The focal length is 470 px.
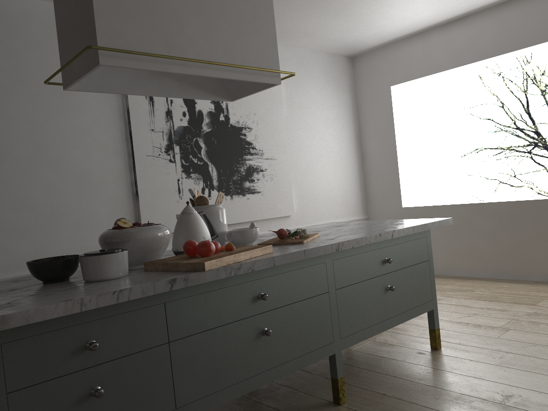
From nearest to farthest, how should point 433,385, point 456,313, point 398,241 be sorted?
point 433,385 < point 398,241 < point 456,313

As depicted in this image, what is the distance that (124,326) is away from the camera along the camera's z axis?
1.45 metres

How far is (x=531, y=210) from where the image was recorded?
4.01m

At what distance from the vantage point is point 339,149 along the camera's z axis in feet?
16.5

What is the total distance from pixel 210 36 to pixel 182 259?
99cm

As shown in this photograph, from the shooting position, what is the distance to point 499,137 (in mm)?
4547

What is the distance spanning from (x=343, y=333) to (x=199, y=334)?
760 millimetres

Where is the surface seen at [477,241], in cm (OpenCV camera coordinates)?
(187, 33, 438)

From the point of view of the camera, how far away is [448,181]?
4969 millimetres

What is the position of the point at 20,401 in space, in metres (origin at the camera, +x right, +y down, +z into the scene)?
(-0.67, 0.52, 1.25)

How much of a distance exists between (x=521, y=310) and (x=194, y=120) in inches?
109

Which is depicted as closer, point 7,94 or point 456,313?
point 7,94

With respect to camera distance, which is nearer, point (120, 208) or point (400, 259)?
point (400, 259)

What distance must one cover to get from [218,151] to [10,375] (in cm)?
285

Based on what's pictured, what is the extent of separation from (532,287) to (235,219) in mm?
2471

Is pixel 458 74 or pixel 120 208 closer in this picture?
pixel 120 208

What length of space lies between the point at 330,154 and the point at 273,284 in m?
3.23

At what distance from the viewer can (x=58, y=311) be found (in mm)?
1240

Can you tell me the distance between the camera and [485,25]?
415cm

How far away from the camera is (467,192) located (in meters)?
4.83

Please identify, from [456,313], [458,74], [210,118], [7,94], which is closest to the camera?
[7,94]

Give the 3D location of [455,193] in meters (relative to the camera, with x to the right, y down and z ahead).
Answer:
(1.88, -0.12, 4.92)

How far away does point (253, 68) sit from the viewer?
2128mm
